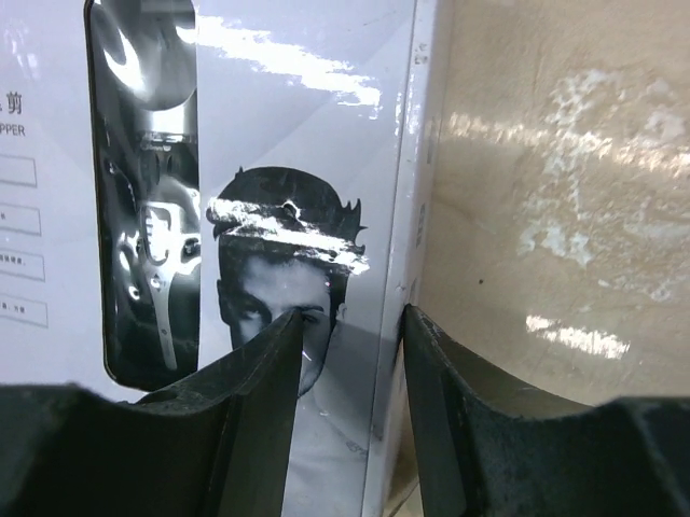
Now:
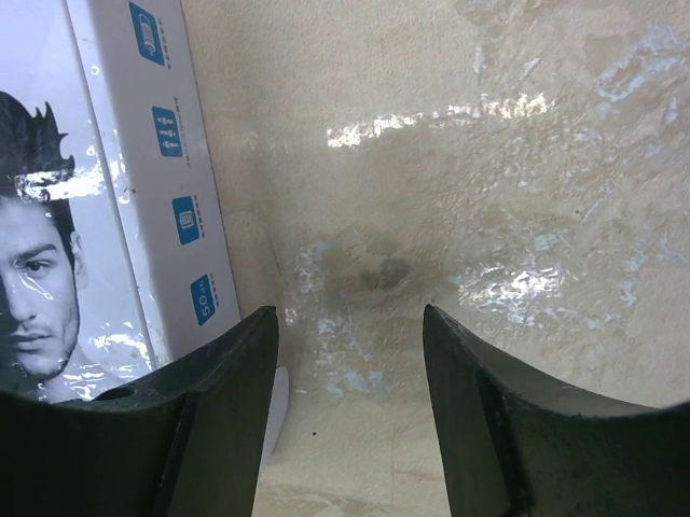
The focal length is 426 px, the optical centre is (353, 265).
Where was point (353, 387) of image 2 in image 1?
[548, 245]
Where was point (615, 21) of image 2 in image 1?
out of view
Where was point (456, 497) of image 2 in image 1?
on the gripper
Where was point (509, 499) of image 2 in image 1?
on the gripper
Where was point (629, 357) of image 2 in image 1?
out of view
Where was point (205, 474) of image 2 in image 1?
on the gripper
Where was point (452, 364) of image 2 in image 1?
on the gripper
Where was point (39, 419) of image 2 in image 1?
on the gripper
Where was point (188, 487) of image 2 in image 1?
on the gripper
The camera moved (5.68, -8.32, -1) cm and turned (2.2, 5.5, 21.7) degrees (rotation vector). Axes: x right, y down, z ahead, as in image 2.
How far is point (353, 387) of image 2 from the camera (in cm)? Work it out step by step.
Same point in image 1: (548, 245)
Lens distortion: small
With the camera's turn undone = (548, 245) rotated by (-2.2, -5.5, -21.7) degrees = (484, 201)
Parallax in y = 201 - 387 = -186 px
Pixels from centre = 201 - 265 = -64 px
Depth = (focal length * move down - pixels from centre * move ahead) / parallax = (426 * (-8.32) - (-64) * (-1)) / (-186) = (-3544.32 - 64) / (-186) = -3608.32 / (-186) = 19.4 cm
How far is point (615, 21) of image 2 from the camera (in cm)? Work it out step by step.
Same point in image 1: out of view, so can't triangulate
Depth by eye ≈ 14.9 cm
